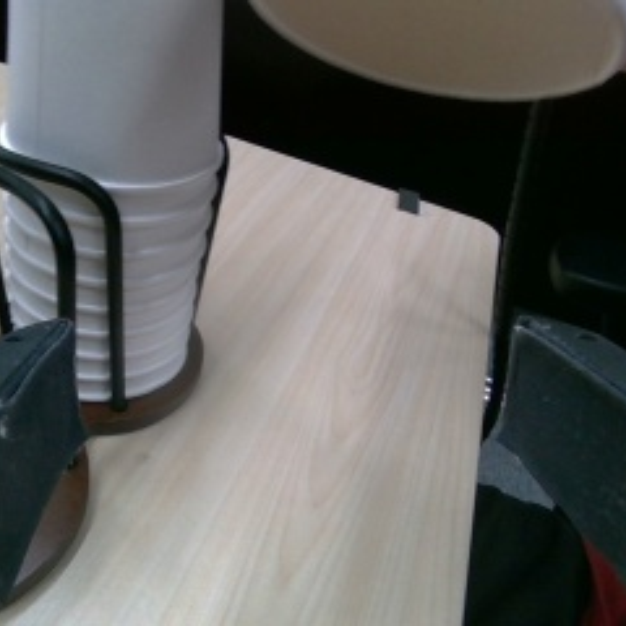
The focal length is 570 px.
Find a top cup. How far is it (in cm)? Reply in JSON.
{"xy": [113, 58], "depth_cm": 18.2}
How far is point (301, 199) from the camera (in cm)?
50.2
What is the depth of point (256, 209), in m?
0.47
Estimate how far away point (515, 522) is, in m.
0.35
